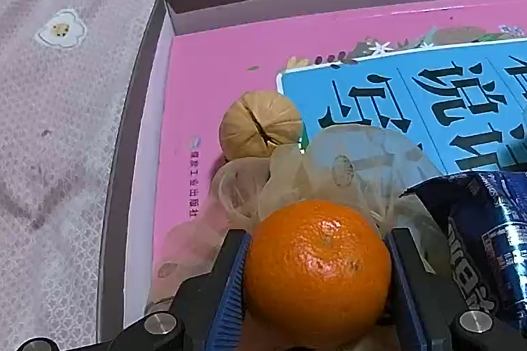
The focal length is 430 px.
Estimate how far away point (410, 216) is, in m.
0.121
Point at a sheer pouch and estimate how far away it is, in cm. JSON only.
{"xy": [330, 163], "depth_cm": 13.3}
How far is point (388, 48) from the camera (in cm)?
22.1
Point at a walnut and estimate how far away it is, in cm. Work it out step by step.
Location: (261, 124)
Endpoints: (219, 128), (301, 120)
Span in the image = √((301 − 219)² + (128 − 120)²) = 82 px
True span ≈ 3.0 cm
Depth = focal length × true span / span in the image = 430 × 3.0 / 82 = 15.7 cm
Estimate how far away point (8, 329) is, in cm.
11.9
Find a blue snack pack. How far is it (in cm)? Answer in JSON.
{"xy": [524, 259], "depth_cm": 9.3}
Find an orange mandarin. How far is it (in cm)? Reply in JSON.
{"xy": [320, 270], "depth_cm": 9.4}
